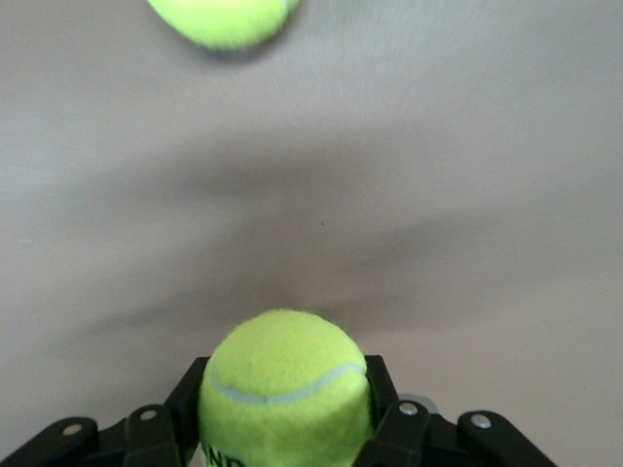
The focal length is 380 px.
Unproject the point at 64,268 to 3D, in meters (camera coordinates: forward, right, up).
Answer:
(0.221, -0.147, -0.020)

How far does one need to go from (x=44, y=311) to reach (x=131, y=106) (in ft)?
0.462

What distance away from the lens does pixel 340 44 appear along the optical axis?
0.588 ft

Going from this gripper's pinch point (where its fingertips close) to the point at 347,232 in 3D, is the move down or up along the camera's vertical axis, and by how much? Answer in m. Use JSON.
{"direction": "up", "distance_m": 0.061}

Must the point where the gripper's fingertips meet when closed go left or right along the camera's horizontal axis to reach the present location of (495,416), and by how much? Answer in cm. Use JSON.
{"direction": "right", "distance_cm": 6.2}

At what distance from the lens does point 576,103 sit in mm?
186

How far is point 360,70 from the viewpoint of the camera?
183 millimetres

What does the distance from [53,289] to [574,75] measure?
30.9 cm

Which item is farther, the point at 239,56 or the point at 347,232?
the point at 347,232

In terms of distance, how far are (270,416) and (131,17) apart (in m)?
0.186

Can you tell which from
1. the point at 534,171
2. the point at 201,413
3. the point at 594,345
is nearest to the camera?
the point at 201,413

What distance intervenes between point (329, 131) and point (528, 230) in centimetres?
12.3

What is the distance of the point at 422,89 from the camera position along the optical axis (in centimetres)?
18.5

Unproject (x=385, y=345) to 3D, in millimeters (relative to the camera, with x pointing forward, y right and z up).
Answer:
(235, 45, -69)

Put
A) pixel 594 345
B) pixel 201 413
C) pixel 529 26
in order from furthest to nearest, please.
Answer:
1. pixel 594 345
2. pixel 529 26
3. pixel 201 413

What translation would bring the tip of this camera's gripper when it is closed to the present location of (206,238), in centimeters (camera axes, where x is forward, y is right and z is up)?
(5.0, -5.0, 5.8)

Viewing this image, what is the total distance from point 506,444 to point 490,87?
0.159 meters

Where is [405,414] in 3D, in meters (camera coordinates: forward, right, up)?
(0.109, 0.027, -0.052)

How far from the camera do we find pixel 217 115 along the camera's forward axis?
191 mm

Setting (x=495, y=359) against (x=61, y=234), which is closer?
(x=61, y=234)

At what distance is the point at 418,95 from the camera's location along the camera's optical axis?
0.186 m

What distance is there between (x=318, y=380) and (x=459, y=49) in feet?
0.534

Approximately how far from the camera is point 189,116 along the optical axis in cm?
19.2

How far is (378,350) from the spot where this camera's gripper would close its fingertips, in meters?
0.090

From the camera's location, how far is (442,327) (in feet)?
0.756

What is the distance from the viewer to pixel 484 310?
0.742 ft

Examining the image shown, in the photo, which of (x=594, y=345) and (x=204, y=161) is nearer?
(x=204, y=161)
